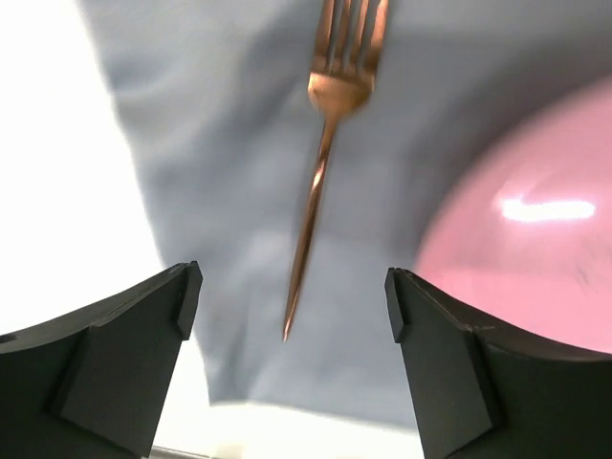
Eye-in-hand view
In the pointing direction, the distance still to close between the jaws and the copper utensil at 342,71 is 67 millimetres.
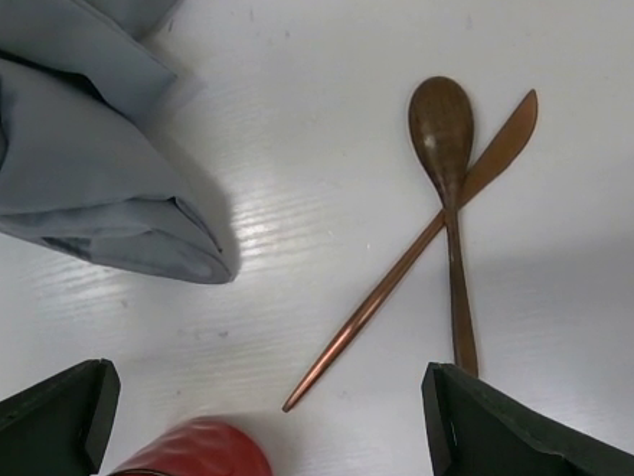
In the pointing direction, the distance still to close between the jaws and the copper utensil at 512,140 is 166 millimetres.
